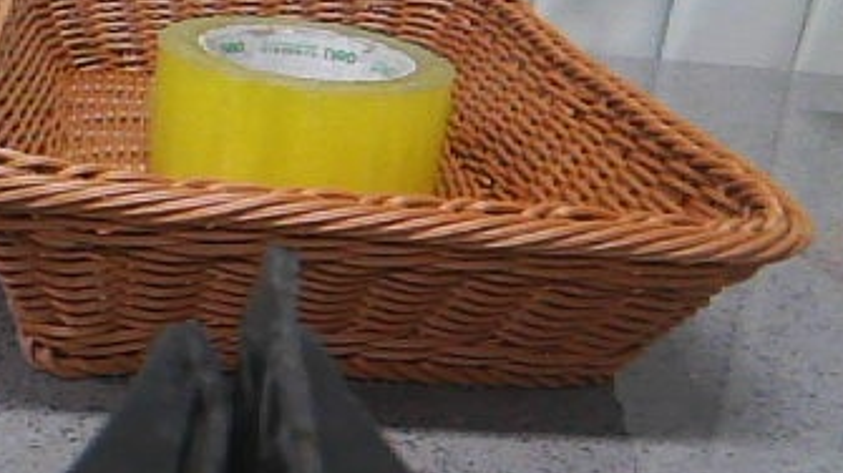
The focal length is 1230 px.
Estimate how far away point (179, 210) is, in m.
0.287
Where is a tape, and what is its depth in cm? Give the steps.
Pixel: (303, 104)
Edge pixels: (152, 93), (448, 115)
Apparent span = √((448 - 152)² + (115 - 93)²) = 297 px
Physical span ≈ 10.6 cm
Depth = focal length × physical span / apparent span = 1230 × 10.6 / 297 = 43.9 cm
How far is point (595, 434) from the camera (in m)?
0.336
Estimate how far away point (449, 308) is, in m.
0.325
